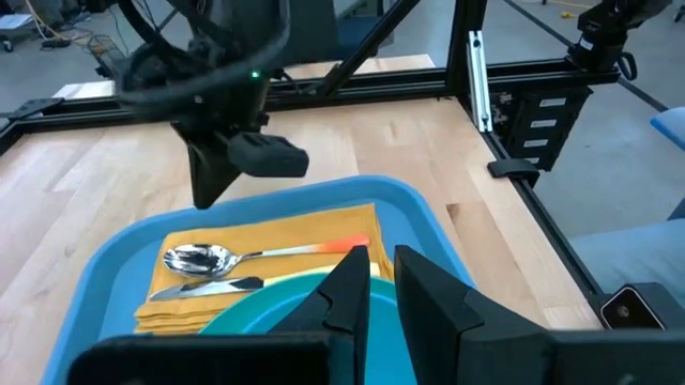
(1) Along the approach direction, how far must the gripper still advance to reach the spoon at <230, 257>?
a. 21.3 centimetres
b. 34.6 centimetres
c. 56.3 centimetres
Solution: a
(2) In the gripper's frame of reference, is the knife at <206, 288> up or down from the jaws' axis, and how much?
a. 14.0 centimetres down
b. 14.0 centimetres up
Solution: a
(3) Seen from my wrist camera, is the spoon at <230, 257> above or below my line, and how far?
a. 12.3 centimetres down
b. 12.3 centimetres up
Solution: a
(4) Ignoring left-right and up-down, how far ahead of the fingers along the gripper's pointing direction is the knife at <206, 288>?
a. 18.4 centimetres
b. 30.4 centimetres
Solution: a
